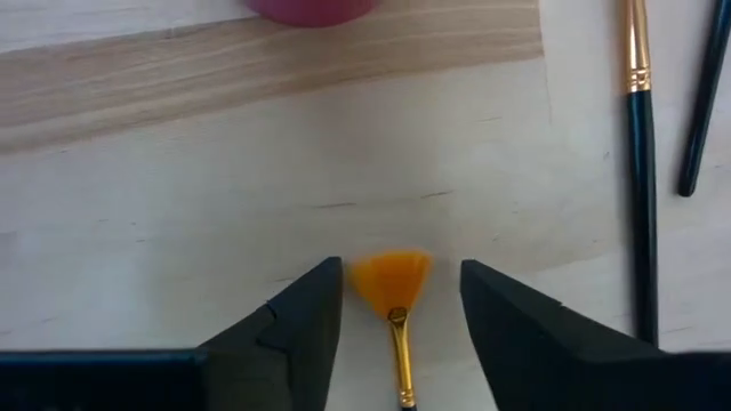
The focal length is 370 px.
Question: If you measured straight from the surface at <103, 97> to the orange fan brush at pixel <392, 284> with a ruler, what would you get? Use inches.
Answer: About 3.1 inches

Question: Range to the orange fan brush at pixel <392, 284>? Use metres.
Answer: About 0.091 metres

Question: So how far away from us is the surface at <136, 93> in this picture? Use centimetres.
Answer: About 8.1 centimetres

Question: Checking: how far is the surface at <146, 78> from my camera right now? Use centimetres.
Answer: About 8.0 centimetres

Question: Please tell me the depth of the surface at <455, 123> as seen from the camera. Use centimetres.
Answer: About 8.7 centimetres

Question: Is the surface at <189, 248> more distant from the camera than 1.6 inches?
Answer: Yes

